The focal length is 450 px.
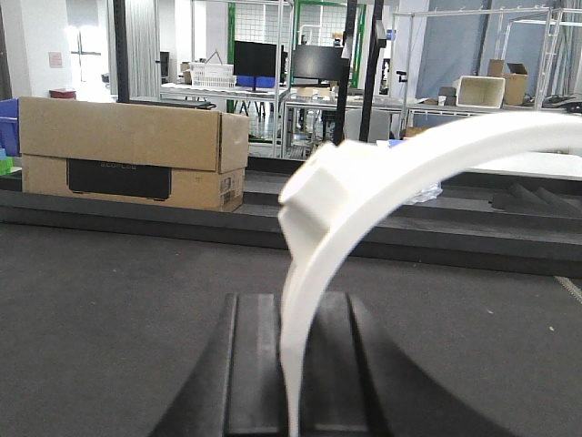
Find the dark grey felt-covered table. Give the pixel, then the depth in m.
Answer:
[108, 301], 0.763 m

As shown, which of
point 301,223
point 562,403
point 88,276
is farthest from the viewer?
point 88,276

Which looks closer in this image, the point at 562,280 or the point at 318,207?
the point at 318,207

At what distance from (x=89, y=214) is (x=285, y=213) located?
103.8cm

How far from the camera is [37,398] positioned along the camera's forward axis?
55.2 centimetres

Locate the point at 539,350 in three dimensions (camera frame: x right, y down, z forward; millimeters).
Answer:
(384, 225, 703)

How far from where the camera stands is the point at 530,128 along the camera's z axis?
0.080 meters

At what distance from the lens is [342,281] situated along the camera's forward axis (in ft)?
2.925

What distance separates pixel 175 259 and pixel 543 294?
72.4cm

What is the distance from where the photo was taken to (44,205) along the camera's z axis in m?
1.028

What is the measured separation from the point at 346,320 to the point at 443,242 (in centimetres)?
92.9

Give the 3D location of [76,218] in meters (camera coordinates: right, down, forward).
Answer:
(-0.480, 0.036, 1.038)

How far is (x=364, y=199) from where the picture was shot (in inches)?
3.16

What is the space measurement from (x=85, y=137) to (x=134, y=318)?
49.3 centimetres

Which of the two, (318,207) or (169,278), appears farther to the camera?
(169,278)

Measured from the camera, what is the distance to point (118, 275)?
0.854 metres

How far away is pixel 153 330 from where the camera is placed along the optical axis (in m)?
0.697

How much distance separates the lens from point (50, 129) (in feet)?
3.386
